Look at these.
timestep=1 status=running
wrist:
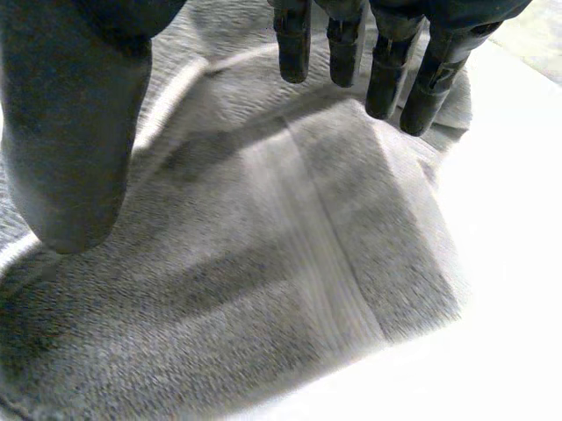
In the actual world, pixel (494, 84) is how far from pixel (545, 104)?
79mm.

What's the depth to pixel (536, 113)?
468mm.

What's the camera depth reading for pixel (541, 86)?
551mm.

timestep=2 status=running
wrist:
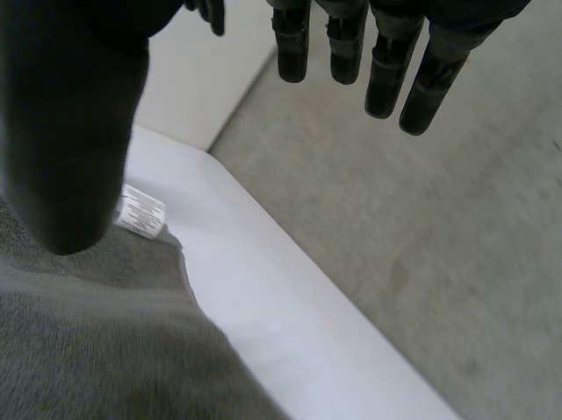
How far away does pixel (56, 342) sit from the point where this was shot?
218mm.

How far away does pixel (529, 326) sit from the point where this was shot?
519mm.

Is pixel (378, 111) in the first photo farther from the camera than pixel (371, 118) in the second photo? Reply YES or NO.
NO.

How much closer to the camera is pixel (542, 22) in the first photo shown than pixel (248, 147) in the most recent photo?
302mm.

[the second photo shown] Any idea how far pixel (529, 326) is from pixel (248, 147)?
684mm.

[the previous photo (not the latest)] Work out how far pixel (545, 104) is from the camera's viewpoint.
501mm.

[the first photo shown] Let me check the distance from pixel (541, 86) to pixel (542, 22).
144mm.

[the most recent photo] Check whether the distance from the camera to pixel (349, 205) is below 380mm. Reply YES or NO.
NO.

